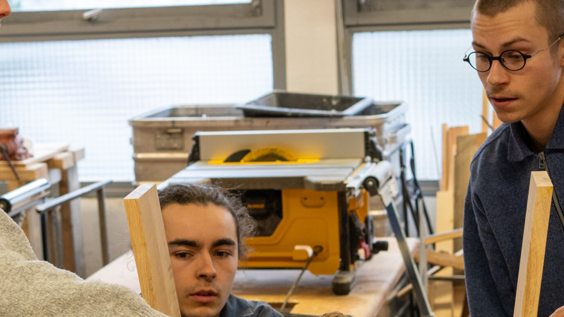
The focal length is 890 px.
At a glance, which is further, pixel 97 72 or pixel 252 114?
pixel 97 72

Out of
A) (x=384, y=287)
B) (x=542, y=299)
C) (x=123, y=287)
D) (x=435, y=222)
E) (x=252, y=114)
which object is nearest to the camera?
(x=123, y=287)

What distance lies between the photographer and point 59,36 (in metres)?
4.20

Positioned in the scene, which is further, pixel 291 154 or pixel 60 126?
pixel 60 126

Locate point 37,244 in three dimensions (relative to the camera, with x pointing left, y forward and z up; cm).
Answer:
(92, 329, -32)

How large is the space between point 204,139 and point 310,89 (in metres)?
1.47

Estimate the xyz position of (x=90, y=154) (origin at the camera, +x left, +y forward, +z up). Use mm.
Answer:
(934, 4302, 22)

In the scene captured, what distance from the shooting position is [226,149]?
2626 millimetres

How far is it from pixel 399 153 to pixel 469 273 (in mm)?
1529

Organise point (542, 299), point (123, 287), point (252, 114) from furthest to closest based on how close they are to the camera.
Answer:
1. point (252, 114)
2. point (542, 299)
3. point (123, 287)

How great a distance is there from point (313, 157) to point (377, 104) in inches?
36.3

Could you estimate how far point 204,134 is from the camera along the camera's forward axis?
2644mm

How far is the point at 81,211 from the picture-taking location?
4268 millimetres

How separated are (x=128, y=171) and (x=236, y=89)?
670mm

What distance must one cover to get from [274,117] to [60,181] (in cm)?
103

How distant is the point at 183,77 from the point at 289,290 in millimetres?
1963

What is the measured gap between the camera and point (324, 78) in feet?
13.2

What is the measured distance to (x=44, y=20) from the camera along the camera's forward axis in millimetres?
4188

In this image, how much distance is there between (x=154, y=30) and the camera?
412 cm

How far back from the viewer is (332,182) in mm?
2260

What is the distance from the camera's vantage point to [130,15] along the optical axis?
413cm

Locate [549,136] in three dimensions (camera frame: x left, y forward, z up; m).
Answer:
(-0.43, 1.48, 0.04)
